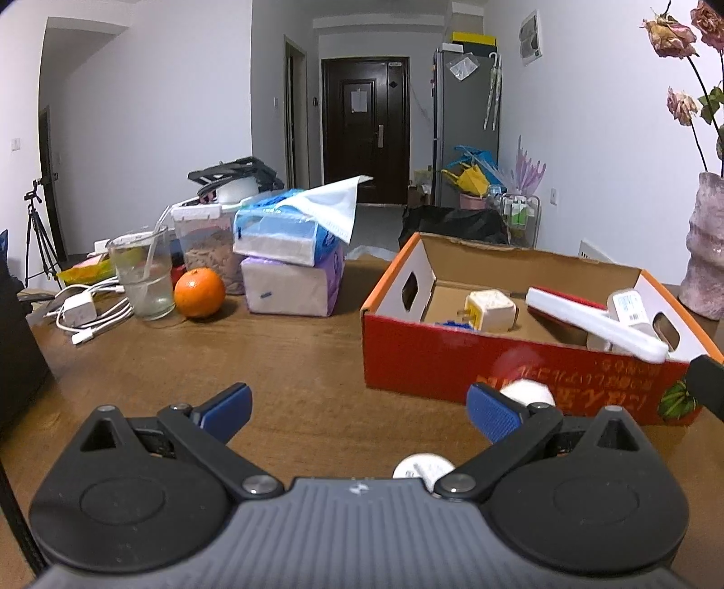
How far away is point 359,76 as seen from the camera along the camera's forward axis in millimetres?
3702

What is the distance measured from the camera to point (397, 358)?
24.5cm

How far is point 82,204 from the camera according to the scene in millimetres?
2561

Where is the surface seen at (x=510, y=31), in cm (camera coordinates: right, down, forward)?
(112.6, -202.6, 173.9)

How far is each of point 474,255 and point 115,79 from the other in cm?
351.2

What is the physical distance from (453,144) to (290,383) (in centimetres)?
278.2

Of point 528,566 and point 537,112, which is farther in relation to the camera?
point 537,112

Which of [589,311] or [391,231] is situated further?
[391,231]

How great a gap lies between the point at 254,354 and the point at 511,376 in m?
0.228

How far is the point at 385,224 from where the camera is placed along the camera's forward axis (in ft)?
11.756

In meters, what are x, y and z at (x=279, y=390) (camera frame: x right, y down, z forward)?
(-0.067, 0.072, 0.266)

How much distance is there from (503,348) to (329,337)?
0.590ft

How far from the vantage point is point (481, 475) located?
0.062 m

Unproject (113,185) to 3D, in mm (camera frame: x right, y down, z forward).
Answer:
(-2363, -1114, 2456)

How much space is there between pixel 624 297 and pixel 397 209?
4.144 m

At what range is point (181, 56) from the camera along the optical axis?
1920mm

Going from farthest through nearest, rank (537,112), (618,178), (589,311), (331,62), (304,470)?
(331,62), (537,112), (618,178), (589,311), (304,470)

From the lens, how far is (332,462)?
0.668 feet

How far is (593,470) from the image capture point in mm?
54

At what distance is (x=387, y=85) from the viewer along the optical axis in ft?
12.246

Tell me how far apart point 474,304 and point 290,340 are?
0.190 metres

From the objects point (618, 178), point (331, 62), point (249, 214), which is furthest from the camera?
point (331, 62)

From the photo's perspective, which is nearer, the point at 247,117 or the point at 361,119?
the point at 247,117
